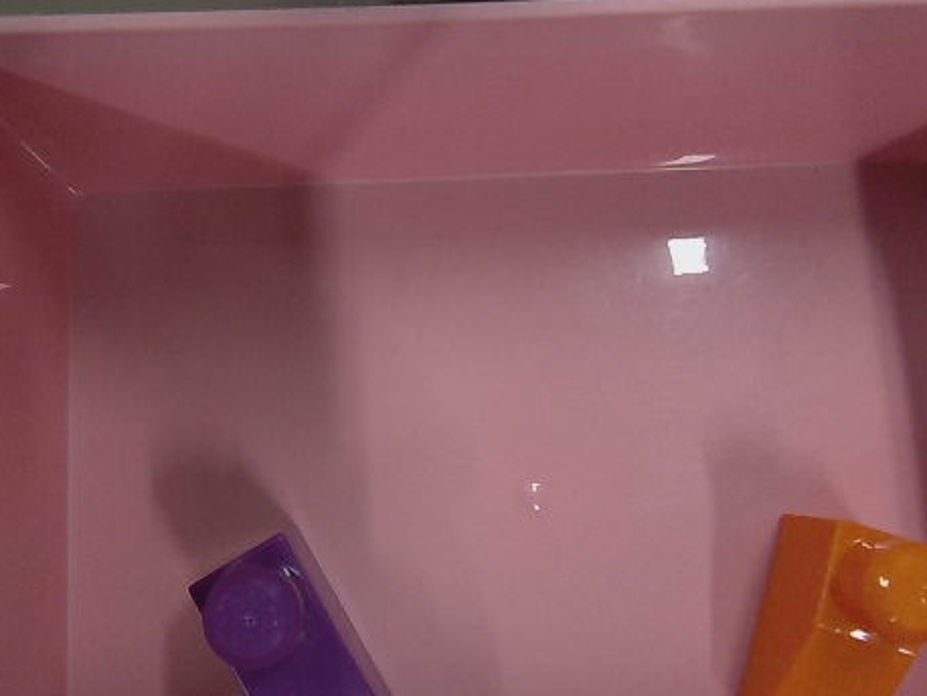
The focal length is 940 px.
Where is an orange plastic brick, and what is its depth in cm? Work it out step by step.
Location: (861, 595)
Opposite edges: (760, 612), (918, 649)
Apparent size = sqrt((918 - 760)^2 + (649 - 612)^2) = 162 px
Real size ≈ 4.6 cm
Distance from the camera = focal length * real size / apparent size = 940 * 4.6 / 162 = 26.7 cm
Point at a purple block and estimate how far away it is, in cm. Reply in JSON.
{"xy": [276, 622], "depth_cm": 24.9}
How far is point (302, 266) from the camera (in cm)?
32.2
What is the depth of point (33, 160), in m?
0.291
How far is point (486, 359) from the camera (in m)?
0.317
